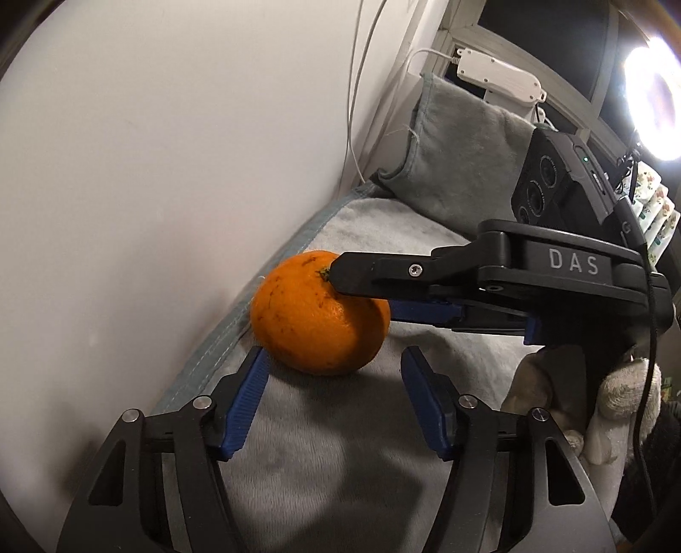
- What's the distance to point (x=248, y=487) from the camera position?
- approximately 82 mm
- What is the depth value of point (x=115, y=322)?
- approximately 67 mm
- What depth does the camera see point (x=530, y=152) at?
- approximately 101 mm
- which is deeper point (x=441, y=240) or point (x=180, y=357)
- point (x=441, y=240)
